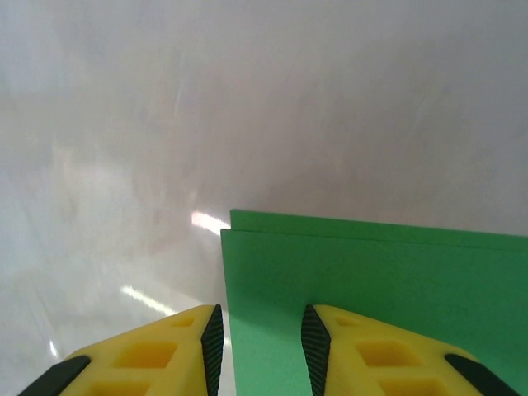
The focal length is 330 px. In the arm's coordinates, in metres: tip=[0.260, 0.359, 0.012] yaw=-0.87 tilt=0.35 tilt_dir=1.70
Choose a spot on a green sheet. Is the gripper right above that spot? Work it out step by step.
Green sheet: at (459, 294)
Spot straight below the gripper: (268, 315)
Offset right in the picture ≈ 0.048 m
Offset up in the picture ≈ 0.015 m
Picture right, in the arm's axes = (cos(yaw), sin(yaw)) = (cos(-0.87), sin(-0.87)) = (0.645, -0.764)
Picture up, in the arm's axes = (-sin(yaw), cos(yaw)) = (0.764, 0.645)
Move = offset right · picture right + offset up · picture up = 0.048 · (0.645, -0.764) + 0.015 · (0.764, 0.645) = (0.042, -0.027) m
Target = tip + move = (0.260, 0.359) + (0.042, -0.027) = (0.302, 0.332) m
Length of the move = √(0.042² + (-0.027)²) = 0.050 m
Lined up (within 0.02 m)? 0.050 ≥ 0.02, so no
